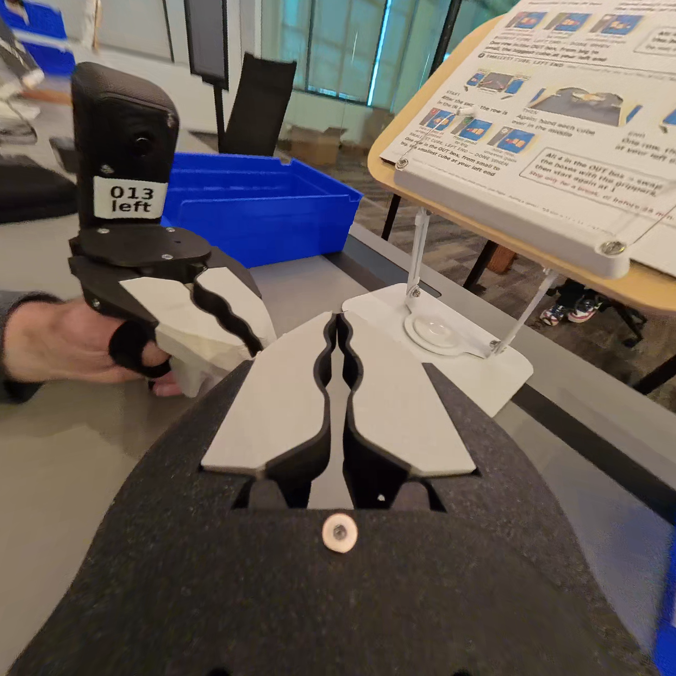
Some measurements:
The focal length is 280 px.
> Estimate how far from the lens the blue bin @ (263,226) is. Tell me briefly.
Seen from the camera, the blue bin @ (263,226) lies at a depth of 386mm.
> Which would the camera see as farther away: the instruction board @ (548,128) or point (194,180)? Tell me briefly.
Comparing the instruction board @ (548,128) with point (194,180), the object at greater depth is point (194,180).
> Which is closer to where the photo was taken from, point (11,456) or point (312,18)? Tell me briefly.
Point (11,456) and point (312,18) differ in depth, and the closer of them is point (11,456).
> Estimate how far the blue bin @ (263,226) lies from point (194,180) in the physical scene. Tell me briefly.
Measured in 3D, the distance from point (194,180) to the blue bin @ (263,226) is 201mm.
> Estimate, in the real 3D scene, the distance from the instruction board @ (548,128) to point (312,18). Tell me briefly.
distance from the instruction board @ (548,128) to point (312,18) is roughly 6029mm
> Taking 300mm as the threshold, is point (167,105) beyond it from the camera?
no
